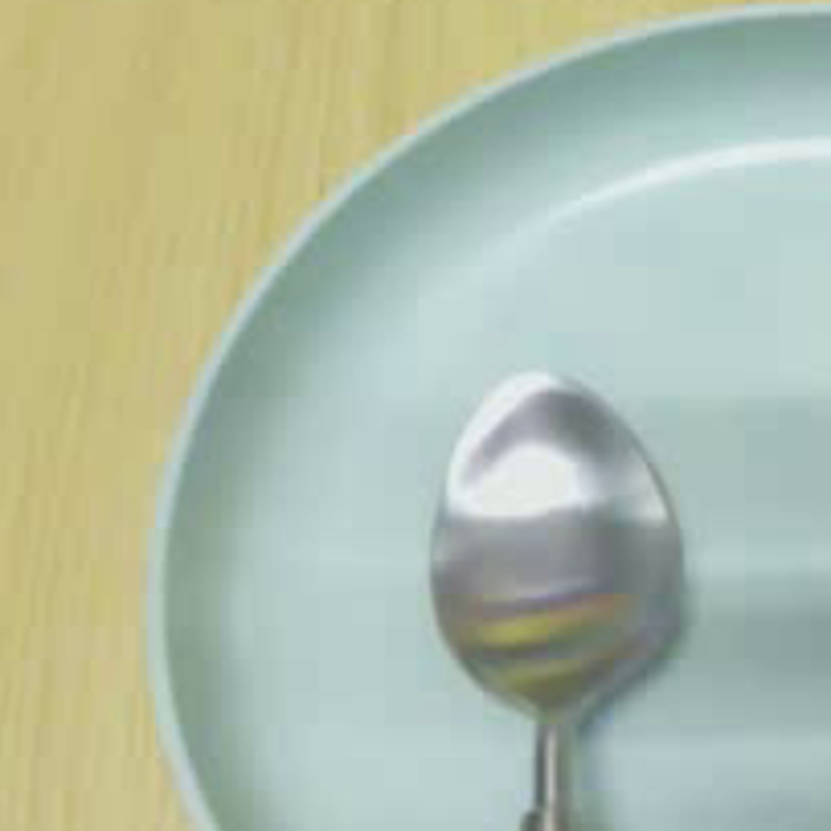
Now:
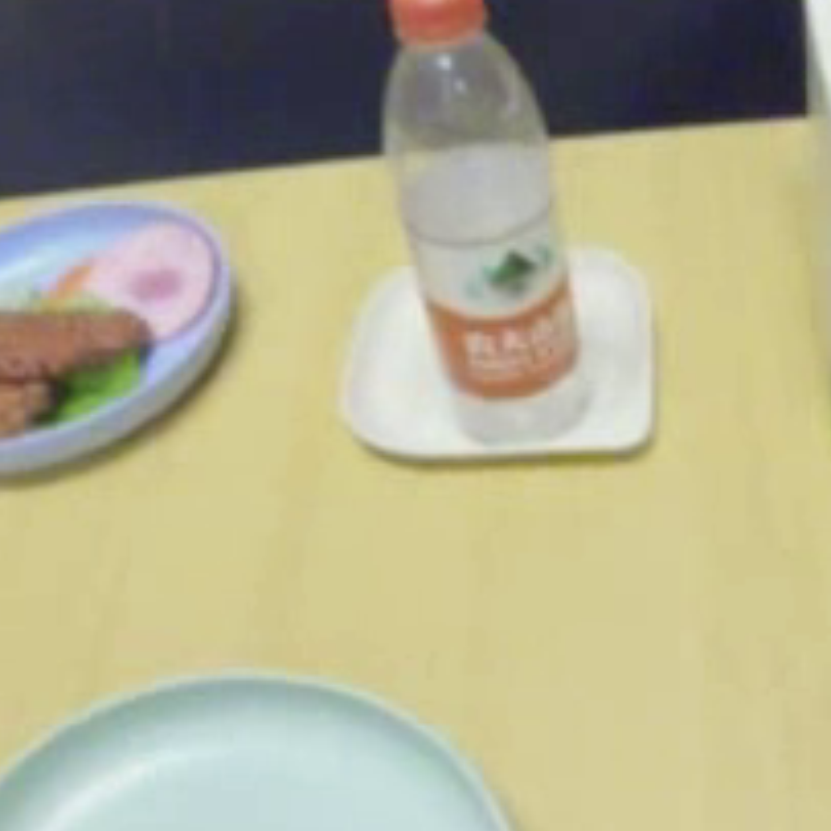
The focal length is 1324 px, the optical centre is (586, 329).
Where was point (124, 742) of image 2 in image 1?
[531, 152]
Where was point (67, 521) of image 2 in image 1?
out of view
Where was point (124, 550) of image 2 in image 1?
out of view
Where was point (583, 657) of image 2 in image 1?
out of view
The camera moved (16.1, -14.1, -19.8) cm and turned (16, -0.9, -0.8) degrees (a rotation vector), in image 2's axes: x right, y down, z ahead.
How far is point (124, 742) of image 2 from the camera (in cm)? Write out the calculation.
Match in image 1: (531, 152)
Lens distortion: too large to triangulate
Estimated depth: about 43.6 cm
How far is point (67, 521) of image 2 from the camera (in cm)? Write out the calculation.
Match in image 1: out of view, so can't triangulate
Estimated depth: about 55.6 cm
